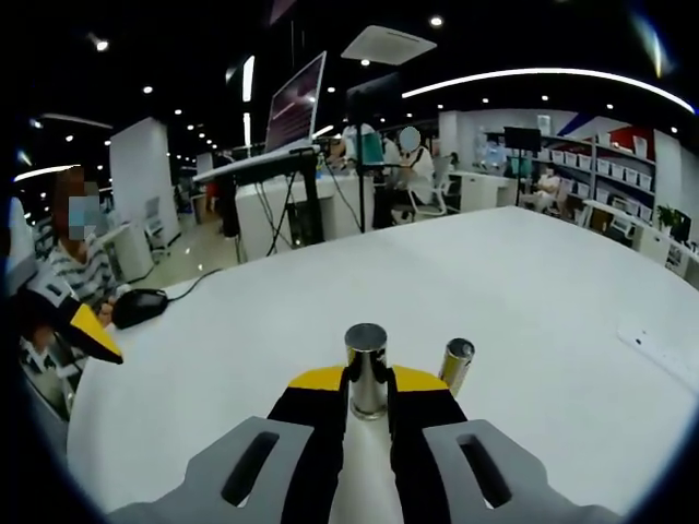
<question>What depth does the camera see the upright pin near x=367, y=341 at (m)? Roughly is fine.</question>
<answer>about 0.10m</answer>
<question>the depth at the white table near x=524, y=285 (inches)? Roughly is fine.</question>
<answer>about 9in</answer>
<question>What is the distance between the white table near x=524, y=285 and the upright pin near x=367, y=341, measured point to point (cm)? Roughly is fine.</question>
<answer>about 25cm</answer>
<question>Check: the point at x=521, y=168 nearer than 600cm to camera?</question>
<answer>yes</answer>
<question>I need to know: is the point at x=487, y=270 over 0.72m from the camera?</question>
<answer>no</answer>
